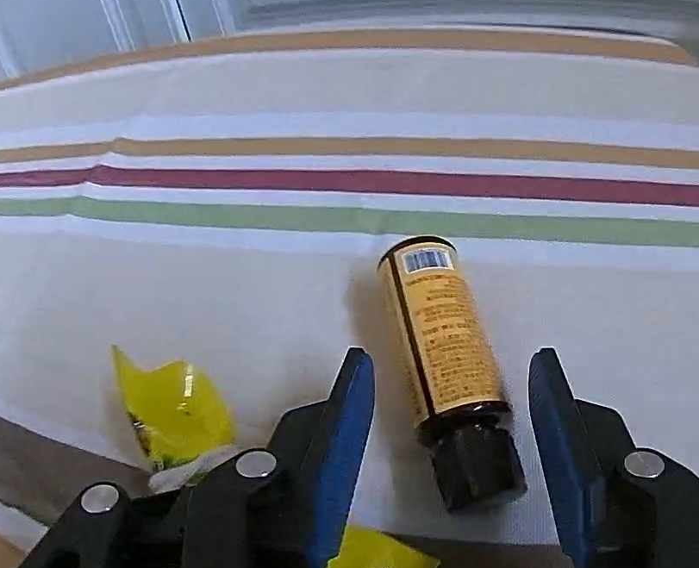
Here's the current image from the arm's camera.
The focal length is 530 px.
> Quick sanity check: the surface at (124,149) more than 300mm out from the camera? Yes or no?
No.
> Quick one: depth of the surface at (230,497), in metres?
0.076
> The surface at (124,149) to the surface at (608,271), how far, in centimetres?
21.8
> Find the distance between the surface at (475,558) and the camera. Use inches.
4.3
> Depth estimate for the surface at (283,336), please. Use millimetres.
158
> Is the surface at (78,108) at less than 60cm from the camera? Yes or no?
Yes.
